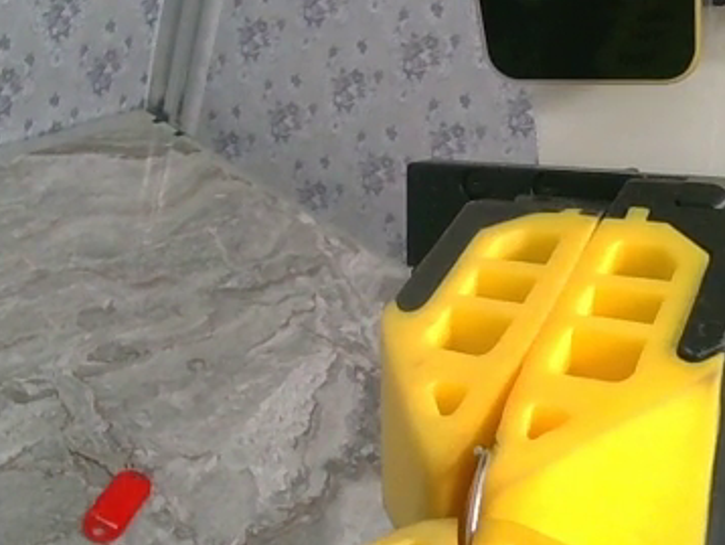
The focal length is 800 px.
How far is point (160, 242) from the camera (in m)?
0.646
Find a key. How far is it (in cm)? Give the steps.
Location: (116, 505)
Edge pixels: (92, 539), (143, 472)
Span in pixels = sqrt((143 - 92)^2 + (539 - 472)^2) = 84 px
Physical span: about 4.6 cm
Distance = focal length * physical span / span in pixels = 800 * 4.6 / 84 = 43.8 cm
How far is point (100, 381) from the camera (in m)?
0.509
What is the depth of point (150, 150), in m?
0.751
